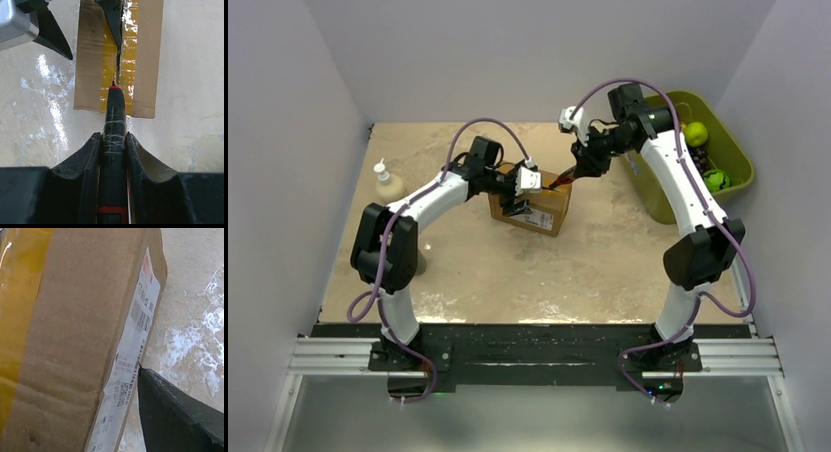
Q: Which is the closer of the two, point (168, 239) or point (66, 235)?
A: point (66, 235)
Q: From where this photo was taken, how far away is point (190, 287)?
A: 262 mm
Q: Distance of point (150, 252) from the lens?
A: 154 mm
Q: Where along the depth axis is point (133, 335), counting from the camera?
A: 161 mm
